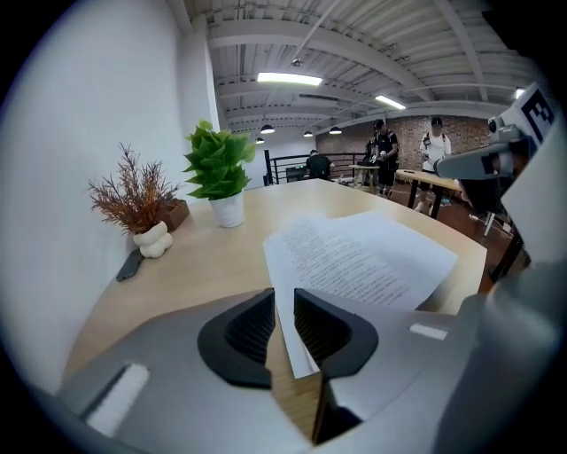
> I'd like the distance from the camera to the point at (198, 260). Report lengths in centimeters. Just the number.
27.2
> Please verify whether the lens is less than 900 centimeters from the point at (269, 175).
yes
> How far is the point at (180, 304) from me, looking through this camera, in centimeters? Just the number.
17.3
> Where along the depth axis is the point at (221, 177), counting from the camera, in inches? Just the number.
13.1
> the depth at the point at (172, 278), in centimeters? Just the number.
22.4
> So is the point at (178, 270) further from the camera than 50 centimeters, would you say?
no
